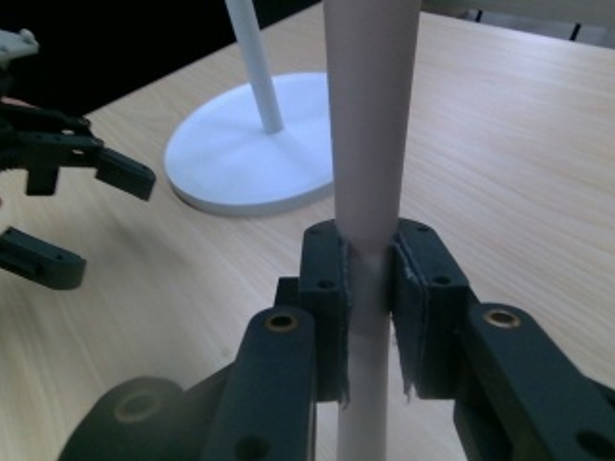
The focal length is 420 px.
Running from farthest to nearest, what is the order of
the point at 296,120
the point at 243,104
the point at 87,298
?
the point at 243,104, the point at 296,120, the point at 87,298

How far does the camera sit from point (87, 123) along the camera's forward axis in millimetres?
298

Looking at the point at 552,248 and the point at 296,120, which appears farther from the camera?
the point at 296,120

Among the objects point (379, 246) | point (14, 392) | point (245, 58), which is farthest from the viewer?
point (245, 58)

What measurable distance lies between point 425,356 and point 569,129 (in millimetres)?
322

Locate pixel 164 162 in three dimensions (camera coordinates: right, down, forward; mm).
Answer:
(-137, -66, 407)

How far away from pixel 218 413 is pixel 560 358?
4.7 cm

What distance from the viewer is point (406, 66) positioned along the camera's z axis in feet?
0.235

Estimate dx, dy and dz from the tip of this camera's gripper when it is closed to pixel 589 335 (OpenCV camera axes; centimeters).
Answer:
(13.0, 4.7, 9.4)

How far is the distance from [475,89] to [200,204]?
0.271 metres

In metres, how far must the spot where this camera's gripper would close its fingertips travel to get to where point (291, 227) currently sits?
0.197

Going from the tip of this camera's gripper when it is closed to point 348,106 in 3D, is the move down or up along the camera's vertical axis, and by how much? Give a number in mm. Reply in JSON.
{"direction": "up", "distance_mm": 29}

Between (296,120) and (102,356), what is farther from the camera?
(296,120)

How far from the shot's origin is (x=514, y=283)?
0.236 m

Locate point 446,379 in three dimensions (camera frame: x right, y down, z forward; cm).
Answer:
(2.7, 2.8, 7.8)

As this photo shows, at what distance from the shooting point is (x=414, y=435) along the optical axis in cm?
19.3

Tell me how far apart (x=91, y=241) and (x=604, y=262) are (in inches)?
14.35

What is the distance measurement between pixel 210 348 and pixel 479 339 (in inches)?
8.27

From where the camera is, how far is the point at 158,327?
269mm

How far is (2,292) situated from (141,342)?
0.142 metres

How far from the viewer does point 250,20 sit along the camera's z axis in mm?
303

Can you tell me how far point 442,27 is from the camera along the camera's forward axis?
1.608 ft

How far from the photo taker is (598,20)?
1172 millimetres

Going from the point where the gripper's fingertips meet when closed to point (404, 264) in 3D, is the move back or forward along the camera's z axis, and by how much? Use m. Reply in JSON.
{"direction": "back", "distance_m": 0.027}

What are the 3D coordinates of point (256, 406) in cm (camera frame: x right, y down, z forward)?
(-0.6, 2.2, 5.2)

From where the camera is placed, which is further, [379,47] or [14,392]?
[14,392]

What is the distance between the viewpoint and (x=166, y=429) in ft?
0.173
